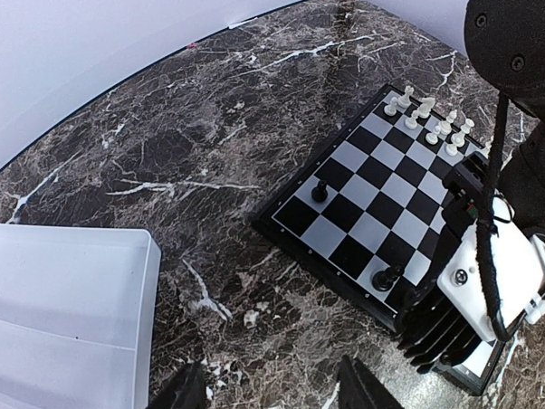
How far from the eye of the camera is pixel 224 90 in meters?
0.393

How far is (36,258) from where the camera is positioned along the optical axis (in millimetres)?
267

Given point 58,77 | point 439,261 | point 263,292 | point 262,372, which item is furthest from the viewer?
point 58,77

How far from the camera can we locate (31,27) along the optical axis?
0.266 m

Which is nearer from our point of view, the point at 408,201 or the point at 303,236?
the point at 303,236

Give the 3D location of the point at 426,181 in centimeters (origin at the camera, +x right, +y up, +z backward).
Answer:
(16.9, 2.6, -31.2)

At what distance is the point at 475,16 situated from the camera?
0.087 m

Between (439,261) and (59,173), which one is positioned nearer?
(439,261)

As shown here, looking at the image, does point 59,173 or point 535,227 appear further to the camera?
point 59,173

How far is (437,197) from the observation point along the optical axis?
0.994 feet

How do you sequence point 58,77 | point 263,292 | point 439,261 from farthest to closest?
point 58,77
point 263,292
point 439,261

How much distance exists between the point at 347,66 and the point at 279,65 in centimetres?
10.3

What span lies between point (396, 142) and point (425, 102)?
2.99 inches

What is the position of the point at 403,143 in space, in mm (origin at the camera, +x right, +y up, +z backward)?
(153, 72, -337)

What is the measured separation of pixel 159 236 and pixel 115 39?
31.4 cm

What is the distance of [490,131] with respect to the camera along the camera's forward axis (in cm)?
38.6

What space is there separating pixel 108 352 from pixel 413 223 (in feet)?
1.029

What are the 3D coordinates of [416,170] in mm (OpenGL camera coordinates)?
(160, 38, -319)

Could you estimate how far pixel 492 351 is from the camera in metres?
0.223

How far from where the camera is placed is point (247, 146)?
347 mm

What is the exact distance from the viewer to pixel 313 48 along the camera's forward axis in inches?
17.80

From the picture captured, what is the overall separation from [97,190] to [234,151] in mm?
163

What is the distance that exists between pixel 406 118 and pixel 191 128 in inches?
10.51
